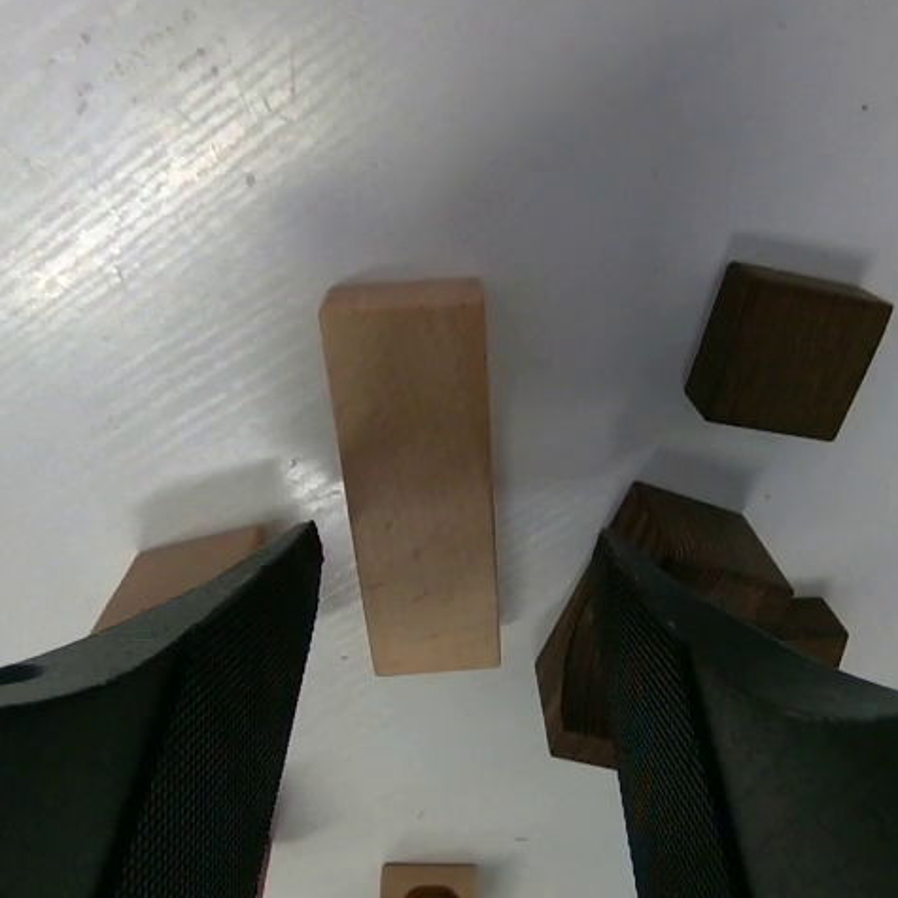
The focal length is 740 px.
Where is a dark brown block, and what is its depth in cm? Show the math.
Location: (789, 348)
Edge pixels: (706, 327), (861, 381)
Size in the image = √((861 − 706)² + (381 − 327)²) = 164 px
True size ≈ 3.2 cm
Depth = focal length × true size ÷ size in the image = 740 × 3.2 ÷ 164 = 14.4 cm
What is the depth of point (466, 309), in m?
0.13
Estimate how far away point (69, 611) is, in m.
0.18
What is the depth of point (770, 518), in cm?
17.6
